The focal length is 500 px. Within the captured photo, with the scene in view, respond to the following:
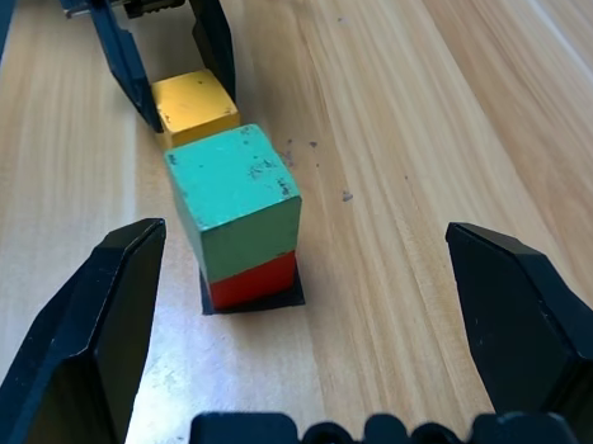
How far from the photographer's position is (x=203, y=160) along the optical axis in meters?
0.194

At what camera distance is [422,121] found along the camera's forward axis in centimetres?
31.0

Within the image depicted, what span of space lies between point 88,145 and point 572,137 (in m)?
0.286

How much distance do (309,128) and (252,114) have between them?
0.037m

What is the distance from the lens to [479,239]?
119 millimetres

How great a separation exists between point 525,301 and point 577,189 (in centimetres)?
21.8

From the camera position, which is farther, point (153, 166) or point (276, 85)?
point (276, 85)

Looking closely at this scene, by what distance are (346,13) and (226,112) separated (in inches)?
6.31

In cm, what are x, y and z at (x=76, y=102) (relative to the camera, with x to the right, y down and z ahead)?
(-13.7, -7.5, 30.2)

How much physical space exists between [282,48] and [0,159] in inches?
7.59

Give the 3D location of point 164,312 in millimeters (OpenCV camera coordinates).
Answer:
(-61, 42, 228)

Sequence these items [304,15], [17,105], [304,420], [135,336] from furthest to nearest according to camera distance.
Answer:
1. [304,15]
2. [17,105]
3. [304,420]
4. [135,336]

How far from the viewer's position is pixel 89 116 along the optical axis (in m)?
0.296

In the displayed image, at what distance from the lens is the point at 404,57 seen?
13.56 inches

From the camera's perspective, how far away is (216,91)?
0.274 meters

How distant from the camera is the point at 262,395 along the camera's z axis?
0.209 m

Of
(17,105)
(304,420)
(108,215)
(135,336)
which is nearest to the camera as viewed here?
(135,336)

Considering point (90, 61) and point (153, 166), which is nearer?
point (153, 166)

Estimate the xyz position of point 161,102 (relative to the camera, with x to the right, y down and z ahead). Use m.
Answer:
(-0.073, -0.065, 0.267)

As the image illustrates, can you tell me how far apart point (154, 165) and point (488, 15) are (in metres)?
0.270

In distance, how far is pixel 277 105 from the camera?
31.2 centimetres

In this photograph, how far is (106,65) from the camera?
0.322m

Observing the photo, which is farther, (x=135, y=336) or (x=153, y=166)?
(x=153, y=166)
